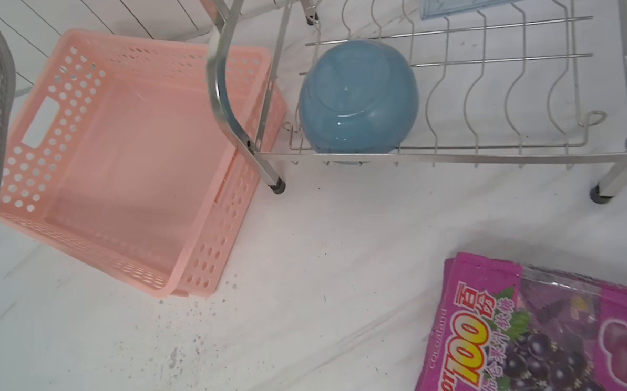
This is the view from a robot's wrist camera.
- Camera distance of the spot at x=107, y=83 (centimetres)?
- about 54.7 centimetres
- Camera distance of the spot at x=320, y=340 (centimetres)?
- about 33.3 centimetres
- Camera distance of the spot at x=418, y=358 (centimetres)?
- about 30.1 centimetres
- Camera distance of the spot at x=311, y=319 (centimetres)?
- about 34.3 centimetres
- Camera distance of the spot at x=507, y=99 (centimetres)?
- about 36.4 centimetres
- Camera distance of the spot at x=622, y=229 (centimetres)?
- about 29.0 centimetres
